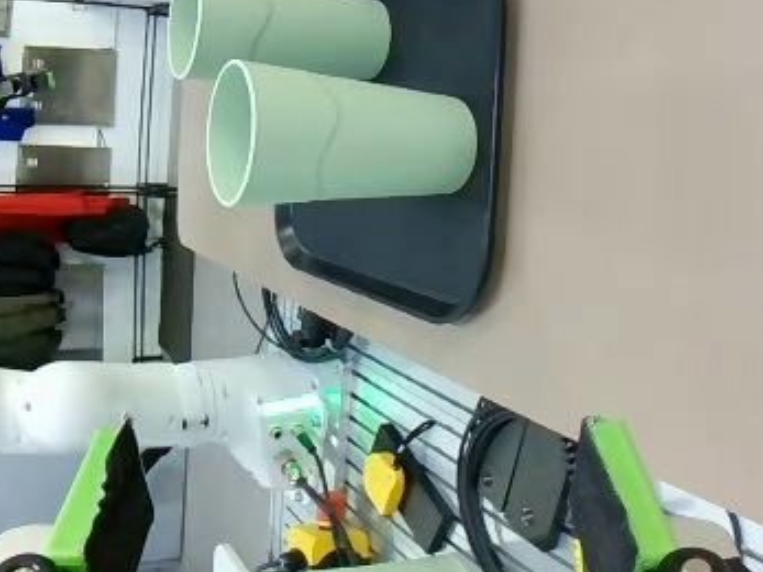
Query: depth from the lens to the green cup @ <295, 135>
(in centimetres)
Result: Close to 44.2 centimetres.
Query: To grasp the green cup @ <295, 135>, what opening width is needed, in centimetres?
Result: 7.0 centimetres
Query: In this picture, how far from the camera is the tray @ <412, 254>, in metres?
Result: Approximately 0.583 metres.
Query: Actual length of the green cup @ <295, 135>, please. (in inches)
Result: around 6.8 inches
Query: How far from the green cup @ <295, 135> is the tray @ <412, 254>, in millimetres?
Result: Straight line: 176 millimetres.
